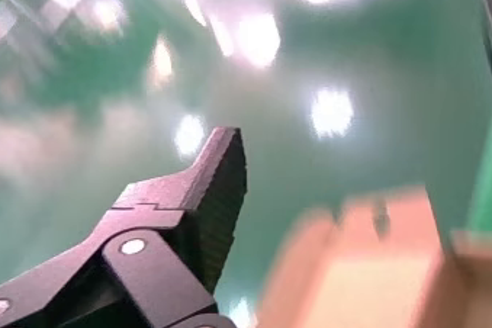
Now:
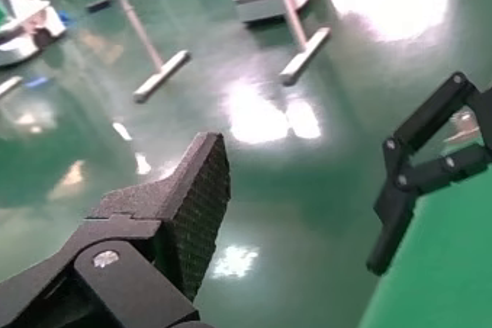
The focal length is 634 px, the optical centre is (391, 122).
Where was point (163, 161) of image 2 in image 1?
[242, 35]
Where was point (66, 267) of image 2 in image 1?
on the gripper
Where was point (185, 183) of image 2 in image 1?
on the gripper
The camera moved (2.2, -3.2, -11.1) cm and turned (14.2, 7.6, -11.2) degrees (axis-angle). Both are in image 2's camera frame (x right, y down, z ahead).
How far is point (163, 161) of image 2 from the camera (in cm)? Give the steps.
Match in image 1: (242, 35)
Lens distortion: small
With the camera's turn undone = (242, 35) rotated by (-14.2, -7.6, 11.2) degrees = (157, 155)
Disparity in x = 157 - 163 = -6 px, too small to triangulate
Estimated depth ≈ 251.5 cm
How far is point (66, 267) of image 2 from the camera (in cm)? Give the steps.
Match in image 1: it moves with the camera, so can't triangulate
Estimated depth ≈ 10.5 cm
